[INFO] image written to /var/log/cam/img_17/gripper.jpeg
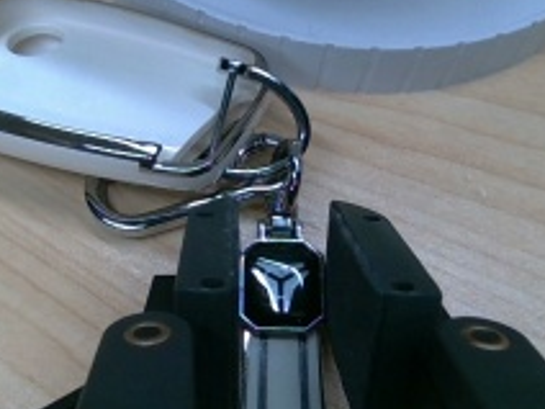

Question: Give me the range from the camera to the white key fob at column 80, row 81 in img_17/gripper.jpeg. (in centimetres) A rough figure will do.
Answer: About 12 cm.

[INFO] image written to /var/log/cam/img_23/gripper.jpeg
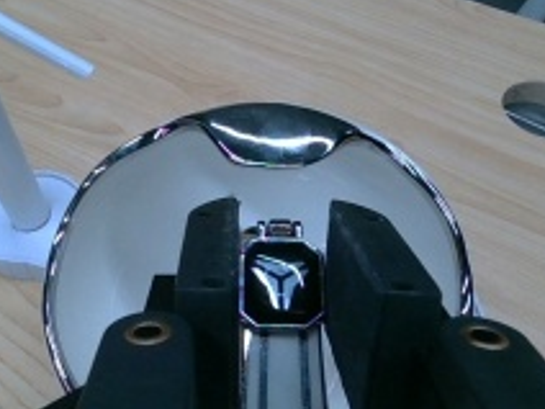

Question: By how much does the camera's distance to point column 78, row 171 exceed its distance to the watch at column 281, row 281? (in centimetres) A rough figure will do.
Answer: About 21 cm.

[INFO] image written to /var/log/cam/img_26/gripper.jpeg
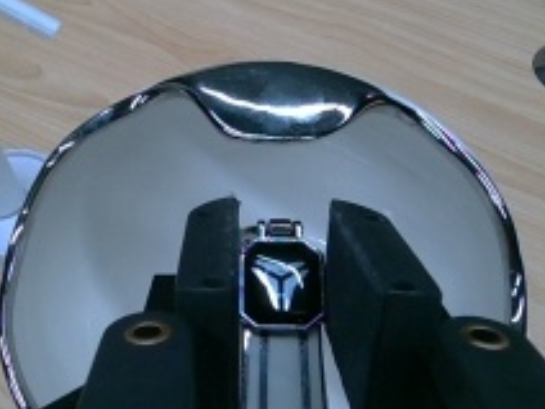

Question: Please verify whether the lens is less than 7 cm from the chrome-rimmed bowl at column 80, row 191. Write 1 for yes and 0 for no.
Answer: 0

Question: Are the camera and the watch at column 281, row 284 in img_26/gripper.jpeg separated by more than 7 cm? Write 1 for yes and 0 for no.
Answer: 1

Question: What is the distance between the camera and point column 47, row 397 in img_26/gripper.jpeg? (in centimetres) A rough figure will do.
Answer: About 14 cm.

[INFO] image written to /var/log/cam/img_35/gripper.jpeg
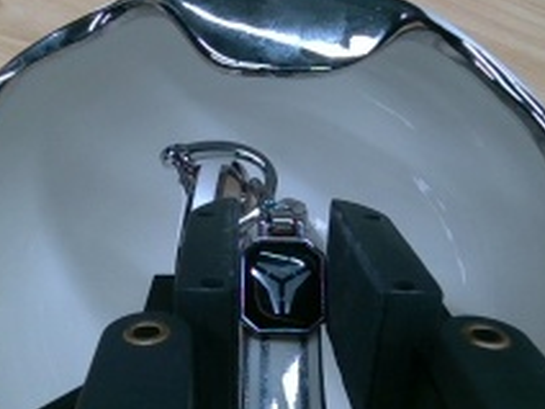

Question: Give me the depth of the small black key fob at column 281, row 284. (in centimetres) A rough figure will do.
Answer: About 10 cm.

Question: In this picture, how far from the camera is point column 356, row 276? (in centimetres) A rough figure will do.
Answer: About 9 cm.

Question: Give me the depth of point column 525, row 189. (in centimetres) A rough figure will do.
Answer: About 12 cm.

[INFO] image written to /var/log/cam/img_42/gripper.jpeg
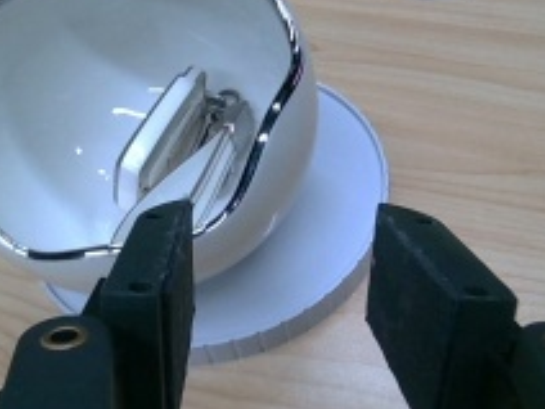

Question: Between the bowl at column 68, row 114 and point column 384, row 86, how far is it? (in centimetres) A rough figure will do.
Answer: About 17 cm.

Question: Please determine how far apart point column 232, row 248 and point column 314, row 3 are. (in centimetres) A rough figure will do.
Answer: About 24 cm.

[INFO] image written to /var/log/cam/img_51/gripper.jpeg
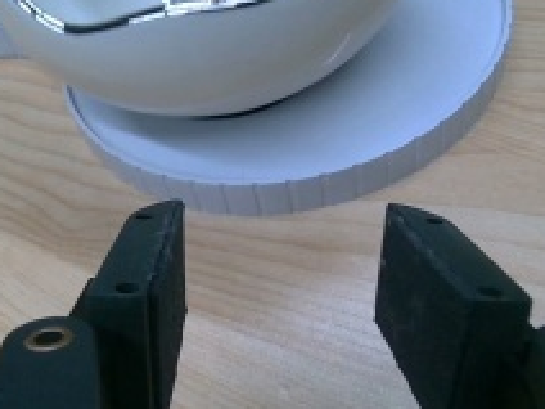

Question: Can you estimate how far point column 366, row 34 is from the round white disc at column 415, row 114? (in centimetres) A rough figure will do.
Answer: About 3 cm.

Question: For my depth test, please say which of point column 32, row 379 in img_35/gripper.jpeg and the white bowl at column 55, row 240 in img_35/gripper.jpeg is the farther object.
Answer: The white bowl at column 55, row 240 in img_35/gripper.jpeg.

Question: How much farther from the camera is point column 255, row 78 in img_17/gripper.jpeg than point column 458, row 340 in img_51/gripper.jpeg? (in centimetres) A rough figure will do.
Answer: 4 cm.

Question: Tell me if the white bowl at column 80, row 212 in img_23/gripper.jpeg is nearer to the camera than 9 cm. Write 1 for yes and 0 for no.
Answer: 0

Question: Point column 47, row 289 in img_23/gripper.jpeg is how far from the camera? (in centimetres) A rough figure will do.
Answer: About 17 cm.

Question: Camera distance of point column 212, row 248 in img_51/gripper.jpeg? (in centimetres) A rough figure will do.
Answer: About 17 cm.

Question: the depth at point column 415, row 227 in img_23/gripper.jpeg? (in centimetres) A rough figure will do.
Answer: About 19 cm.

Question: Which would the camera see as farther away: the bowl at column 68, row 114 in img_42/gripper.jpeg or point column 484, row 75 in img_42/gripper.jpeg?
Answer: Point column 484, row 75 in img_42/gripper.jpeg.

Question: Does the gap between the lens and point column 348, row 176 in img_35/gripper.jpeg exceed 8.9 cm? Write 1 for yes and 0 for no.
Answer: 1

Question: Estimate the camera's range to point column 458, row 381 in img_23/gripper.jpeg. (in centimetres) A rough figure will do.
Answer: About 7 cm.

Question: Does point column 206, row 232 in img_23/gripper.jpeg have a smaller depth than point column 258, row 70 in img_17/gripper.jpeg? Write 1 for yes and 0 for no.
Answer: 1

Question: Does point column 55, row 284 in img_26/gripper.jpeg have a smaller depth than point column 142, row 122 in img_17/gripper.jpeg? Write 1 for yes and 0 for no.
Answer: 0

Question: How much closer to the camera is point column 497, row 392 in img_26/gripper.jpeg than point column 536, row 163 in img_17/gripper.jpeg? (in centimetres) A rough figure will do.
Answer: 7 cm.

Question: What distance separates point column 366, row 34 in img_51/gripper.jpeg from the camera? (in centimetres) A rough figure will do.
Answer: About 15 cm.

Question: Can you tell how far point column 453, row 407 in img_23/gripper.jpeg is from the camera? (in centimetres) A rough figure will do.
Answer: About 7 cm.

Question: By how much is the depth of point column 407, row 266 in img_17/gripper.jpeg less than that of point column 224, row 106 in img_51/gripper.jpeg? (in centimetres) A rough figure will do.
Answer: 7 cm.

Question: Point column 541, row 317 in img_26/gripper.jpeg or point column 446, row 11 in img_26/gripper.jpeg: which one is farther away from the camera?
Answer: Point column 446, row 11 in img_26/gripper.jpeg.

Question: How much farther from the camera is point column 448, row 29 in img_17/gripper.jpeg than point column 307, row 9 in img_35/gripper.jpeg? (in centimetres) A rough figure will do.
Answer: 3 cm.

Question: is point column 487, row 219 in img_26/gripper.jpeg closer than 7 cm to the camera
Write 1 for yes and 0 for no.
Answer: 0

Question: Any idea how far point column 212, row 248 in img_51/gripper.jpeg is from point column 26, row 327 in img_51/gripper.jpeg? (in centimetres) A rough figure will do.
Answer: About 10 cm.

